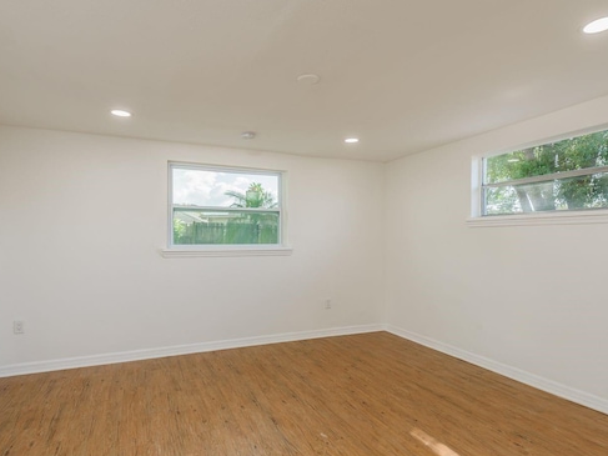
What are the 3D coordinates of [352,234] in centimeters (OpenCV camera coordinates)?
(65, 9, 489)

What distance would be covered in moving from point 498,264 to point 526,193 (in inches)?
27.9

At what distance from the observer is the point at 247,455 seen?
2122mm

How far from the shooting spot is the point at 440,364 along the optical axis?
12.0 ft

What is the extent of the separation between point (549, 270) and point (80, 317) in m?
4.36

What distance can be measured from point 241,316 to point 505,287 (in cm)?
280

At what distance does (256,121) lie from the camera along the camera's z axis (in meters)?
3.29

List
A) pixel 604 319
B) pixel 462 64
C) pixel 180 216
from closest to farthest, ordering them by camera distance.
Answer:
pixel 462 64
pixel 604 319
pixel 180 216

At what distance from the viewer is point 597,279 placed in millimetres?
2752

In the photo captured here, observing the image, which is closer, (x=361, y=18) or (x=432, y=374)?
(x=361, y=18)

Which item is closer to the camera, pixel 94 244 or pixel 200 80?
pixel 200 80

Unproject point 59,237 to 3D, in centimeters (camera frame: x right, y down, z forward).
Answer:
(-239, 10, 351)

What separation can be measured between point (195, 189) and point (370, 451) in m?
3.17

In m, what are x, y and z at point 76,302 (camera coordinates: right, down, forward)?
(-2.25, 0.75, 3.55)

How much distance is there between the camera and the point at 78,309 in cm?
355

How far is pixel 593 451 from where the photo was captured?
2.16 m

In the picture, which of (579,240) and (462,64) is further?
(579,240)

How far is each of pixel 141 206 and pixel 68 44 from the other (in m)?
2.07

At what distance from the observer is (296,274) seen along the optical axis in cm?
454

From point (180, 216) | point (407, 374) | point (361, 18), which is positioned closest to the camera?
point (361, 18)

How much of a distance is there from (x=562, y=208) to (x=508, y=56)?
62.7 inches

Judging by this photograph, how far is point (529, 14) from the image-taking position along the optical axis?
68.3 inches

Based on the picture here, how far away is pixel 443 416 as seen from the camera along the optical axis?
2585mm
